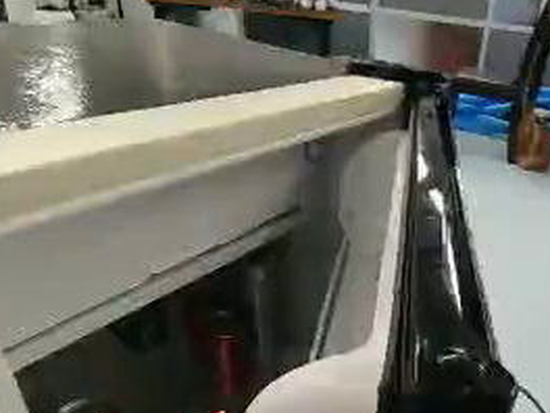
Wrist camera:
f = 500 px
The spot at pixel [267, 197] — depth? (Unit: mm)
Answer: Depth: 547 mm.
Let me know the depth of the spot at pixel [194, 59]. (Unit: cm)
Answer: I'd estimate 52.7 cm.
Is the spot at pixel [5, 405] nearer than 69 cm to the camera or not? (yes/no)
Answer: Yes
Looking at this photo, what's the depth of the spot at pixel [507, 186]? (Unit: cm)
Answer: I'd estimate 257.4 cm.
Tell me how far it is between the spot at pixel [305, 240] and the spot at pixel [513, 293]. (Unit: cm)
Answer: Best guess: 123.3 cm.
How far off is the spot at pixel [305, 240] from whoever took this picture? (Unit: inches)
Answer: Somewhere near 26.8 in.
